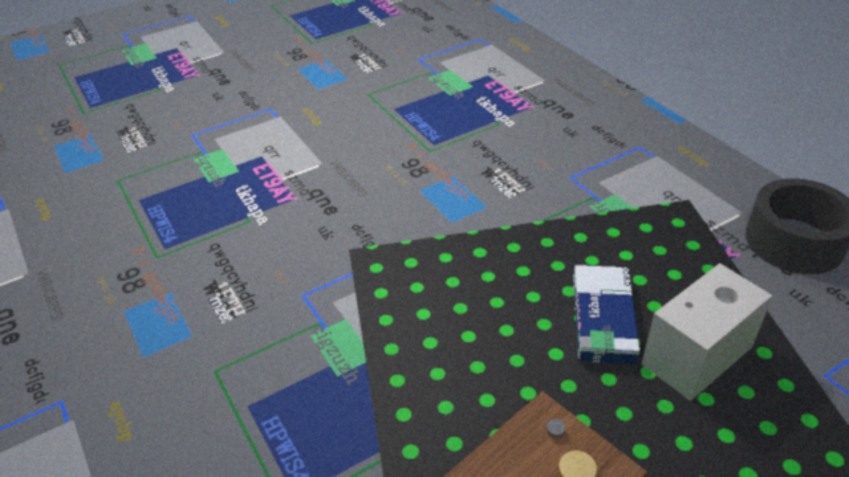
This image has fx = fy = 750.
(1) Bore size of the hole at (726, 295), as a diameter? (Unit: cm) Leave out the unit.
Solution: 2
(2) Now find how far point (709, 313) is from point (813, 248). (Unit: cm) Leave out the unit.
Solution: 19
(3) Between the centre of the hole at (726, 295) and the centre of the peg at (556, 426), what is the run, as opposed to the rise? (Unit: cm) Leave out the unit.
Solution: 19
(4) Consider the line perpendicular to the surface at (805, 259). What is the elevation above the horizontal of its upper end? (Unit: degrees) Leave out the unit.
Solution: 0
